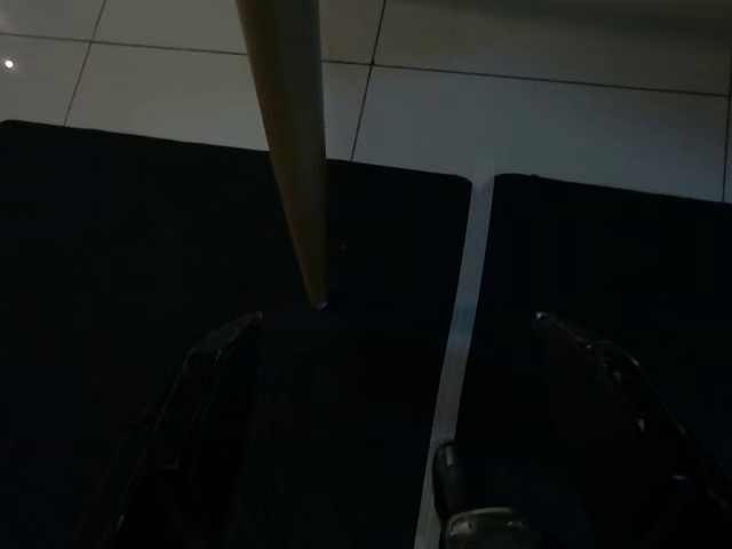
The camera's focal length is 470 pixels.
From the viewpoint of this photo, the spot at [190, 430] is 68 mm away.
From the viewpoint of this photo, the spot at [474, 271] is 684 mm away.
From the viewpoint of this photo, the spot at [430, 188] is 724 mm away.
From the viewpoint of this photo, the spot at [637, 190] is 708 mm away.
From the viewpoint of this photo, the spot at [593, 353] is 86 mm away.
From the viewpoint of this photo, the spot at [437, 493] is 591 mm away.
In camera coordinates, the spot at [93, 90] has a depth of 832 mm.
